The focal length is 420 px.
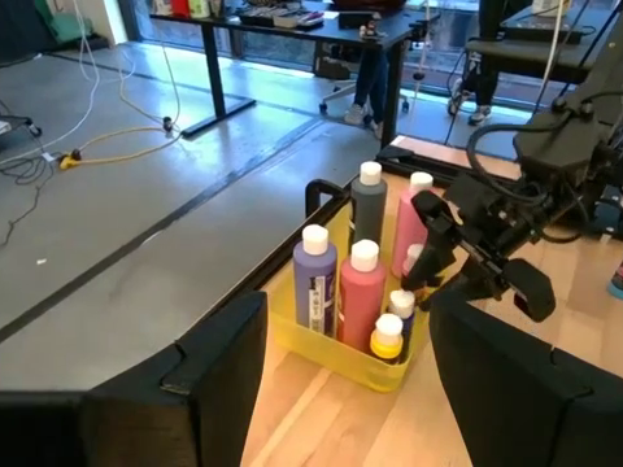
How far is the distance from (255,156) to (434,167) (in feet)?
6.636

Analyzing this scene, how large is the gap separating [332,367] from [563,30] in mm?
1100

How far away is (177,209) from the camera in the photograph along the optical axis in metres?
2.267

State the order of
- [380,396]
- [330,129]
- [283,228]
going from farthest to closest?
1. [330,129]
2. [283,228]
3. [380,396]

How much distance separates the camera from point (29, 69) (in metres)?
4.113

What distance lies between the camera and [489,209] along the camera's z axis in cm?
38.7

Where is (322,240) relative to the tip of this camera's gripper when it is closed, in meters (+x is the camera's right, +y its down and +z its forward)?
(0.002, -0.013, 0.340)

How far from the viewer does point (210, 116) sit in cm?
321.0

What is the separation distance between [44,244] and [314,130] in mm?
1856

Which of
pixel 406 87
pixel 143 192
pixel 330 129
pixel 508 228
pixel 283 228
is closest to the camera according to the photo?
pixel 508 228

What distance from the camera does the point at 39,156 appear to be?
9.011 feet

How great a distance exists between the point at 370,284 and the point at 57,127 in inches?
132.99

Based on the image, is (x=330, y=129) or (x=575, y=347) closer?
(x=575, y=347)

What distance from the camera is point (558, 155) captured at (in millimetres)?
363

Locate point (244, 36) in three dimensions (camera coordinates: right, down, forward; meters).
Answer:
(-0.651, -1.910, 4.080)

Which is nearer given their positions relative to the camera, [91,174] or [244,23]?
[244,23]

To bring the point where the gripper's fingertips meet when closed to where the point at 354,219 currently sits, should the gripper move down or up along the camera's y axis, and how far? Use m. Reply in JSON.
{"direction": "up", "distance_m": 0.039}

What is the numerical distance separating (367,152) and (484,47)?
5.532 feet

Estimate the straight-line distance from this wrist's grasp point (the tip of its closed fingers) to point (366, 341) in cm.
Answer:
39.5

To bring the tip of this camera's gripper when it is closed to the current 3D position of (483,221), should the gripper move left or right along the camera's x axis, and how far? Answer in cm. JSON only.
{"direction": "right", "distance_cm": 15.6}

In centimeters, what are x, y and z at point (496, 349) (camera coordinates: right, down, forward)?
(3.3, 2.1, 7.5)

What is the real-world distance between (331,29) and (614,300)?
1.892m

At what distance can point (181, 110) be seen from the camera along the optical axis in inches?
130.11

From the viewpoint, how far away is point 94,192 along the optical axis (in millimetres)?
2406

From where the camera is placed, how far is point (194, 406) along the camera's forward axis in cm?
5.8

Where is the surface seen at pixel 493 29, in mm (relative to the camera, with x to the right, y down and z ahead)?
(487, -546, 1122)
